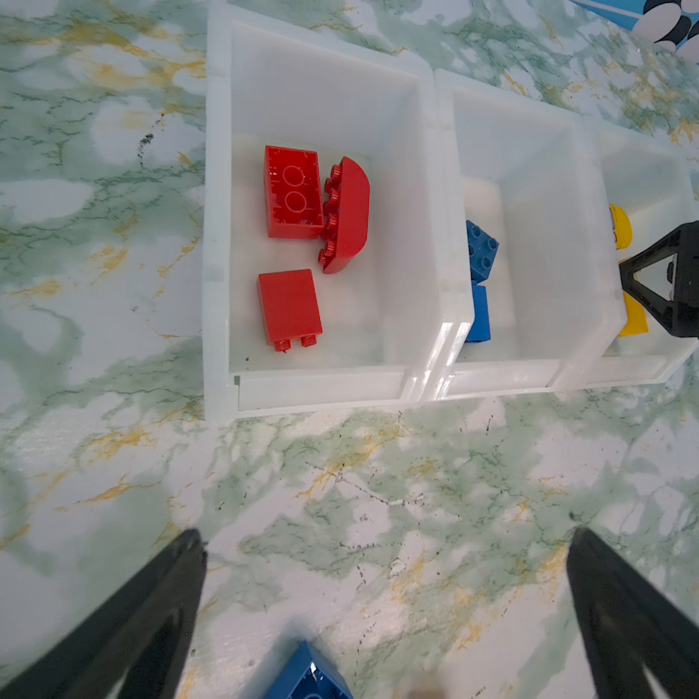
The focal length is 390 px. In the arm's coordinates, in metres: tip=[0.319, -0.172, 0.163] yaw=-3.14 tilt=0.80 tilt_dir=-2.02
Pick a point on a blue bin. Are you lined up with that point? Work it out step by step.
Blue bin: pixel (526, 181)
Where the gripper would land if lowered straight down: (272, 478)
Error right in the image ≈ 0.173 m
Error up in the image ≈ 0.199 m
Image right, in the arm's axes = (cos(yaw), sin(yaw)) = (cos(-3.14), sin(-3.14)) = (-1.000, -0.002)
Image up, in the arm's axes = (-sin(yaw), cos(yaw)) = (0.002, -1.000)
Move = error right * image right + error up * image up = 0.173 * (-1.000, -0.002) + 0.199 * (0.002, -1.000) = (-0.173, -0.199) m
Target = tip + move = (0.319, -0.172) + (-0.173, -0.199) = (0.146, -0.371) m
Distance to move = sqrt((-0.173)^2 + (-0.199)^2) = 0.264 m
Lined up (within 0.02 m)? 0.264 >= 0.02, so no
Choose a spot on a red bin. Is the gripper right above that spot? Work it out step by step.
Red bin: pixel (218, 242)
Where the gripper would land if lowered straight down: (272, 478)
Error right in the image ≈ -0.041 m
Error up in the image ≈ 0.097 m
Image right, in the arm's axes = (cos(yaw), sin(yaw)) = (cos(-3.14), sin(-3.14)) = (-1.000, -0.002)
Image up, in the arm's axes = (-sin(yaw), cos(yaw)) = (0.002, -1.000)
Move = error right * image right + error up * image up = -0.041 * (-1.000, -0.002) + 0.097 * (0.002, -1.000) = (0.041, -0.097) m
Target = tip + move = (0.319, -0.172) + (0.041, -0.097) = (0.360, -0.269) m
Distance to move = sqrt(0.041^2 + (-0.097)^2) = 0.105 m
Lined up (within 0.02 m)? 0.105 >= 0.02, so no
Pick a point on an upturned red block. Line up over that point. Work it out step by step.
Upturned red block: pixel (292, 193)
Where the gripper would land if lowered straight down: (272, 478)
Error right in the image ≈ -0.002 m
Error up in the image ≈ 0.157 m
Image right, in the arm's axes = (cos(yaw), sin(yaw)) = (cos(-3.14), sin(-3.14)) = (-1.000, -0.002)
Image up, in the arm's axes = (-sin(yaw), cos(yaw)) = (0.002, -1.000)
Move = error right * image right + error up * image up = -0.002 * (-1.000, -0.002) + 0.157 * (0.002, -1.000) = (0.002, -0.157) m
Target = tip + move = (0.319, -0.172) + (0.002, -0.157) = (0.321, -0.329) m
Distance to move = sqrt(0.002^2 + (-0.157)^2) = 0.157 m
Lined up before moving (within 0.02 m)? 0.157 >= 0.02, so no
